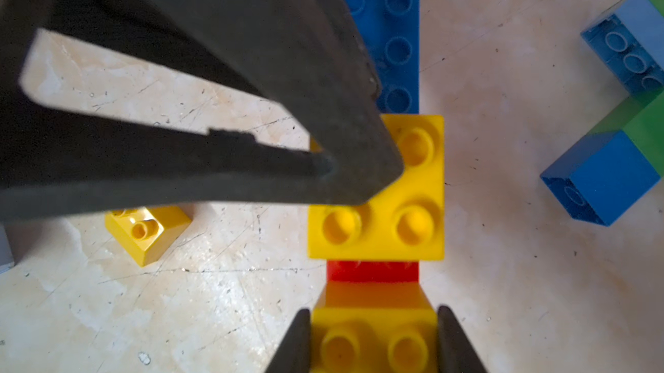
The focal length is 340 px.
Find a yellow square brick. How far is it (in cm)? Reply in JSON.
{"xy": [374, 323], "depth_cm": 8.5}
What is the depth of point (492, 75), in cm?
21.8
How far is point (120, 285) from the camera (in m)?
0.205
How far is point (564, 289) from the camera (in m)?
0.206
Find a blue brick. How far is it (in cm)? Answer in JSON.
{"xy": [602, 175], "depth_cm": 18.1}
